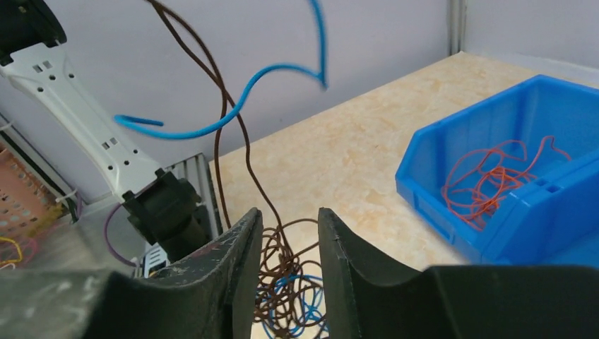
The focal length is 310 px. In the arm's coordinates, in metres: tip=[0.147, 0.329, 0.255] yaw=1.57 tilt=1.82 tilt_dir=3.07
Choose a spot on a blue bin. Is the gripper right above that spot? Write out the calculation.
Blue bin: at (542, 229)
Going straight down, the gripper lands: below the picture
Error right in the picture ≈ 0.204 m
Error up in the picture ≈ 0.093 m
Picture right, in the arm's axes = (cos(yaw), sin(yaw)) = (cos(1.57), sin(1.57)) = (0.001, 1.000)
Picture up, in the arm's axes = (-sin(yaw), cos(yaw)) = (-1.000, 0.001)
Move = error right × picture right + error up × picture up = 0.204 × (0.001, 1.000) + 0.093 × (-1.000, 0.001) = (-0.093, 0.204) m
Goal = tip + move = (0.147, 0.329) + (-0.093, 0.204) = (0.054, 0.533) m
Length of the move = √((-0.093)² + 0.204²) = 0.224 m
Lined up (within 0.02 m)? 0.224 ≥ 0.02, so no
